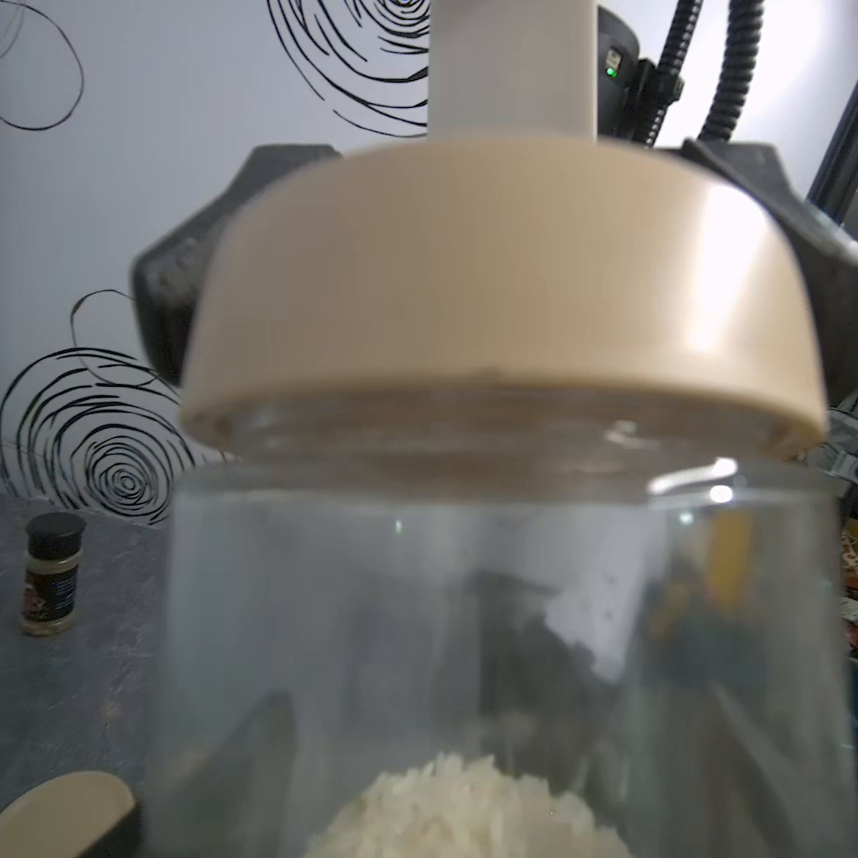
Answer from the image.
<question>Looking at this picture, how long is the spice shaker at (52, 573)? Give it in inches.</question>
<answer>4.5 in</answer>
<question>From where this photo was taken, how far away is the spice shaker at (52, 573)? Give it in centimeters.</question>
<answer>44.2 cm</answer>
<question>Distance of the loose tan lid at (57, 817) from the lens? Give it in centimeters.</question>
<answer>32.6 cm</answer>
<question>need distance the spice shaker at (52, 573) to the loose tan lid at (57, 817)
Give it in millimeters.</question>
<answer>203 mm</answer>
